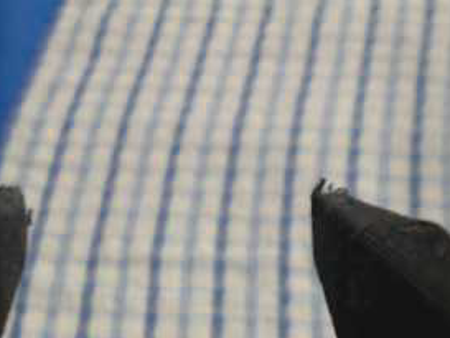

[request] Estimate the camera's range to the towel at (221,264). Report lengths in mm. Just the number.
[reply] 437
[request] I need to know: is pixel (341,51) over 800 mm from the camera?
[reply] no
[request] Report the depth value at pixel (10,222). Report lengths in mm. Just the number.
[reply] 154
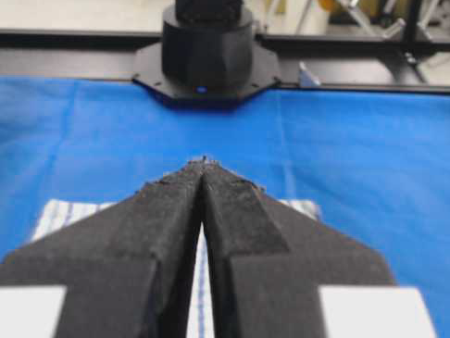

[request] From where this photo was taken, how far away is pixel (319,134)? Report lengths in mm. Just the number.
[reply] 713
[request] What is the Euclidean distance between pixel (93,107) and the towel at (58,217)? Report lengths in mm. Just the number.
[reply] 608
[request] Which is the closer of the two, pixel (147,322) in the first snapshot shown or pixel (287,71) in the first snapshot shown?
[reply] pixel (147,322) in the first snapshot shown
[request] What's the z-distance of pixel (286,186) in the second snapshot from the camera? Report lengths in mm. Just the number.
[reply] 625
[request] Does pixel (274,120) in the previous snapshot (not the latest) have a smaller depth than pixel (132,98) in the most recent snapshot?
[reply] yes
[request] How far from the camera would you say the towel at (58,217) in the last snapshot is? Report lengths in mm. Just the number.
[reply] 141
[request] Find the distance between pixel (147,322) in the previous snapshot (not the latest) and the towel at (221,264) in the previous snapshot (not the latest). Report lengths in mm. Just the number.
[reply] 41
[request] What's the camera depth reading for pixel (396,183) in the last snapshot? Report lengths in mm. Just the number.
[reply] 642
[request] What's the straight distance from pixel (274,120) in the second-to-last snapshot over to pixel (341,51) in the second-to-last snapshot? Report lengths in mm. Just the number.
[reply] 57
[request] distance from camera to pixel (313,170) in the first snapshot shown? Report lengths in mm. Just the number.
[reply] 471
